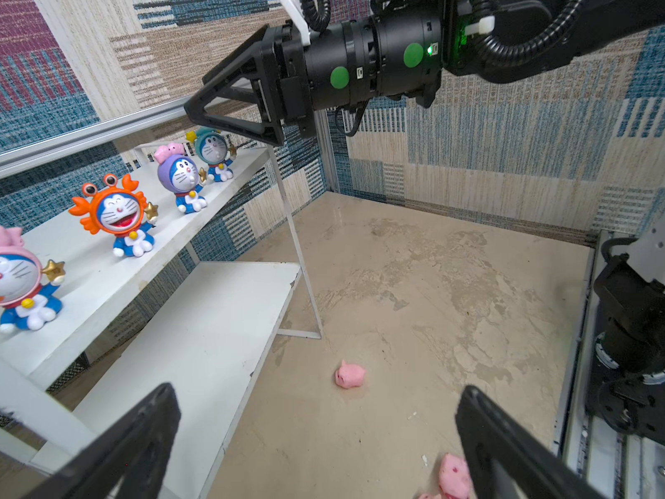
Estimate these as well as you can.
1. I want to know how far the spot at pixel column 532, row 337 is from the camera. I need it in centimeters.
45.9 cm from the camera.
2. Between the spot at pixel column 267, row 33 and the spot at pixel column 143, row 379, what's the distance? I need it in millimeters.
Straight line: 359 mm.
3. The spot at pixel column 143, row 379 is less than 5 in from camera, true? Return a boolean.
false
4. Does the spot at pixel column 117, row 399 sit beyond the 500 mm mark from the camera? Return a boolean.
false
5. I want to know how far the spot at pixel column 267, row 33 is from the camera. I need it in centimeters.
Looks like 20.9 cm.
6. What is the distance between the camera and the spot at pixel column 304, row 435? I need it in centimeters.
Somewhere near 40.4 cm.
